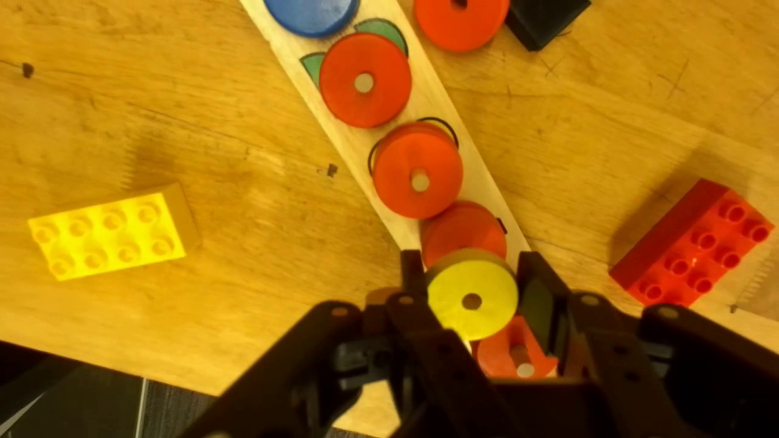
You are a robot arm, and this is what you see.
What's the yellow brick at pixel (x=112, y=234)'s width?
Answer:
My estimate is 0.031 metres.
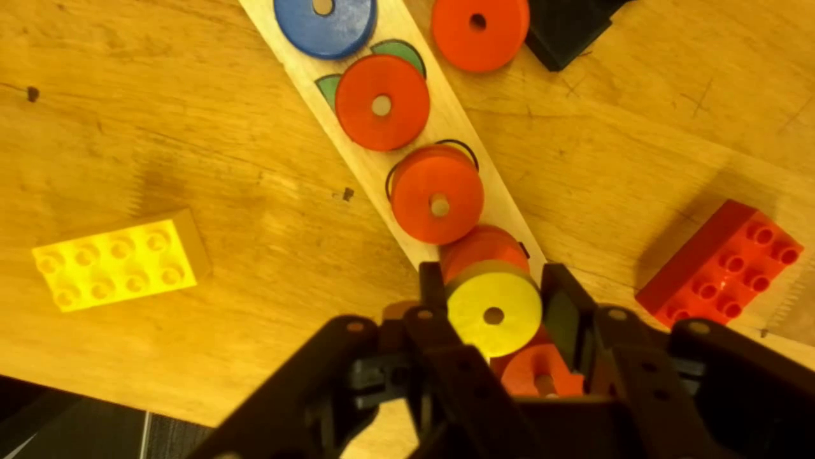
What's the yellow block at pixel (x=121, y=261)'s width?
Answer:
My estimate is 0.031 metres.
